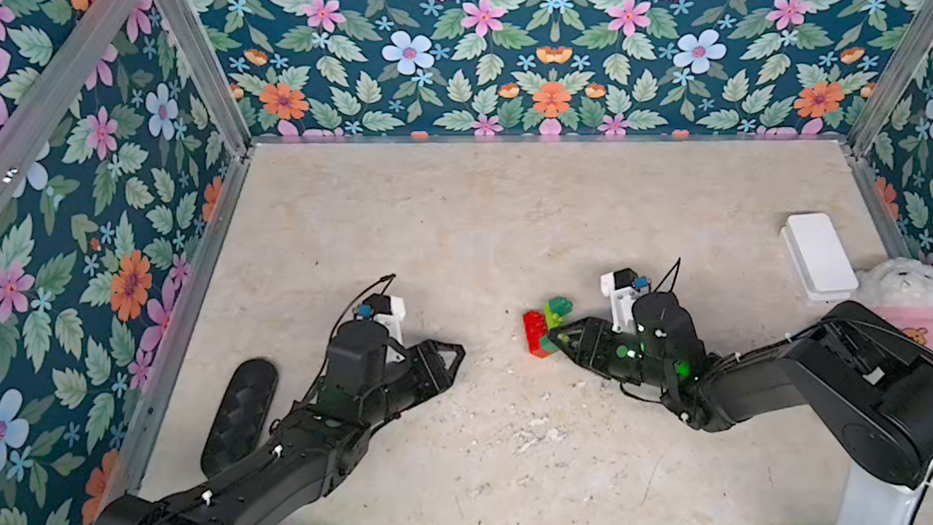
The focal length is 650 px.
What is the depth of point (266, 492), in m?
0.53
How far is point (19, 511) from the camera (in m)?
0.74
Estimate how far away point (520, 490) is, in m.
0.83
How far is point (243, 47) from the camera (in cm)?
109.9
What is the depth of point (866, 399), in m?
0.51
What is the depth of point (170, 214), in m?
1.05
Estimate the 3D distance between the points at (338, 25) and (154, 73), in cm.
29.0
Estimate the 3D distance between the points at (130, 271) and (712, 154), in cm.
98.5
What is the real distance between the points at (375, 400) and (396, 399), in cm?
3.2
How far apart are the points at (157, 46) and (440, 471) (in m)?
0.77
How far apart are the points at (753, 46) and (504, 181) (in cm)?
48.7
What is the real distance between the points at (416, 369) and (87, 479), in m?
0.48
